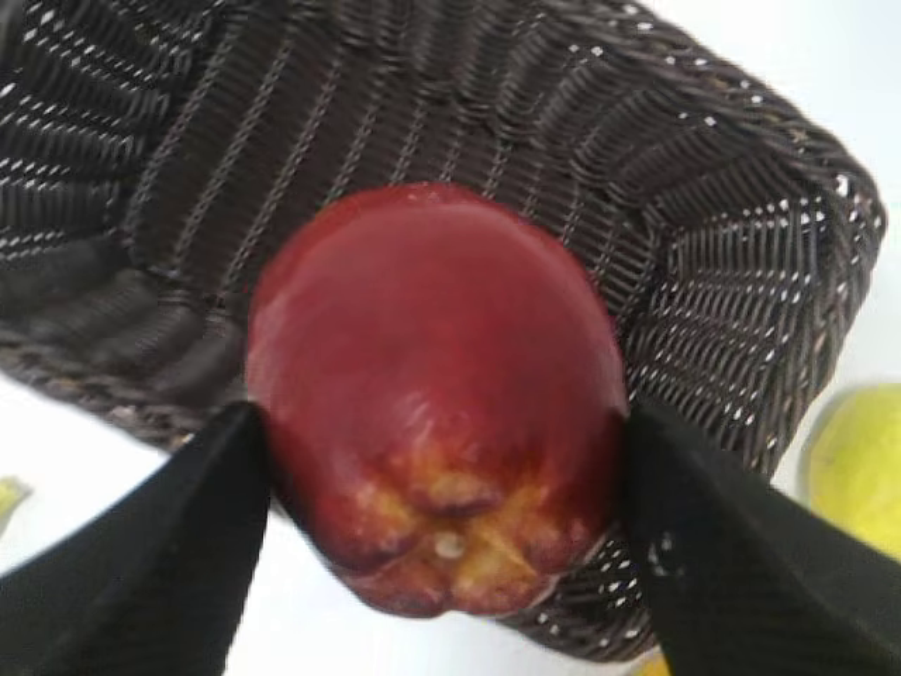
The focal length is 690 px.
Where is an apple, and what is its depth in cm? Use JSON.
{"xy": [437, 380], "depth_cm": 9.6}
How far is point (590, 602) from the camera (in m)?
0.234
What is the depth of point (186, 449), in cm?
9.8
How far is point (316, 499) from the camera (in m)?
0.101
